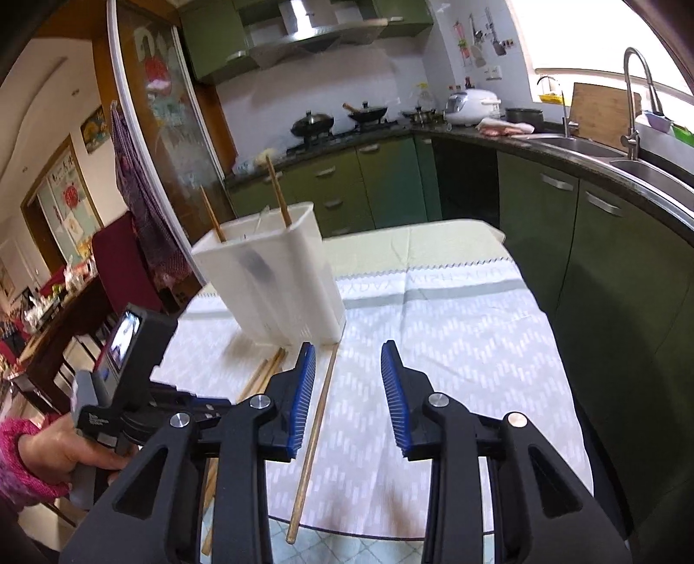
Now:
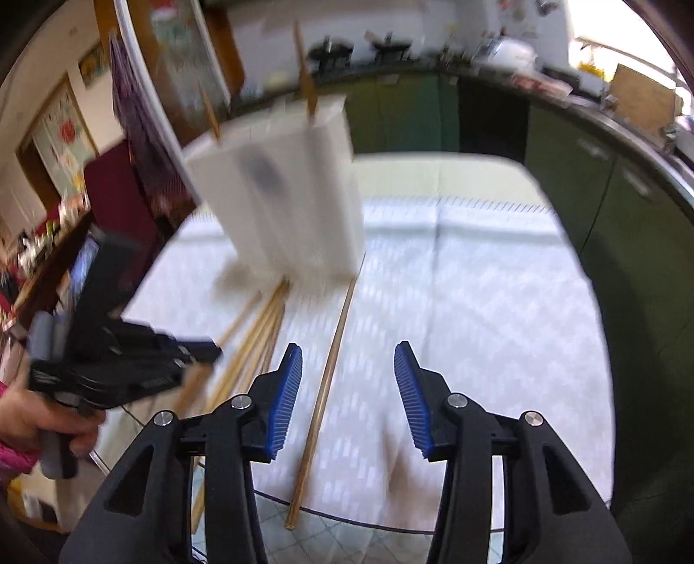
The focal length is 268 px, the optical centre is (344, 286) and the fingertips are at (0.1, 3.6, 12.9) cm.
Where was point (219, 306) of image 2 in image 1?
[228, 372]
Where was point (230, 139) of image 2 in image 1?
[228, 235]
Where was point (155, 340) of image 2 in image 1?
[180, 398]
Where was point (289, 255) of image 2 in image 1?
[283, 329]
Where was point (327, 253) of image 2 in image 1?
[312, 326]
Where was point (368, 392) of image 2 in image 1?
[350, 430]
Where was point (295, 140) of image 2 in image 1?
[277, 241]
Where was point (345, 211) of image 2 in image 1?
[321, 293]
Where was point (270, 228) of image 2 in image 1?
[265, 309]
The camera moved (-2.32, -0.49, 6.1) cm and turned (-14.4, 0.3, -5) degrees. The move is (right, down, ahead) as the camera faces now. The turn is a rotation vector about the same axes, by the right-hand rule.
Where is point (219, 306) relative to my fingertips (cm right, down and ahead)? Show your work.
Same point in image 1: (228, 372)
Lens distortion: too large to triangulate
Depth ~ 28.4 cm
Right of the camera ~ -14.3 cm
Down from the camera ~ 2.2 cm
Offset = (right, down, depth) - fingertips = (-14.3, 2.2, 28.4) - (0.1, 3.6, 12.9) = (-14.4, -1.4, 15.5) cm
Would the fingertips close on that exact spot? no
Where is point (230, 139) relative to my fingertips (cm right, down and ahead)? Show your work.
Same point in image 1: (228, 235)
Lens distortion: too large to triangulate
Depth ~ 22.0 cm
Right of the camera ~ -11.4 cm
Down from the camera ~ -14.7 cm
Offset = (right, down, depth) - fingertips = (-11.4, -14.7, 22.0) - (0.1, 3.6, 12.9) = (-11.5, -18.3, 9.1) cm
Would the fingertips close on that exact spot? no
